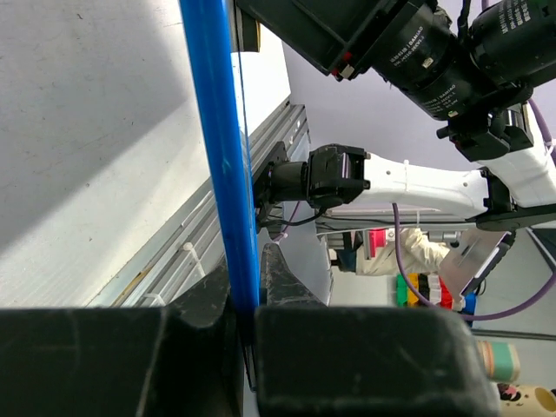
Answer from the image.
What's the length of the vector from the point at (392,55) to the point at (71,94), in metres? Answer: 0.227
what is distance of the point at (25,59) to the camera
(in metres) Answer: 0.196
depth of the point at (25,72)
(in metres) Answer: 0.196
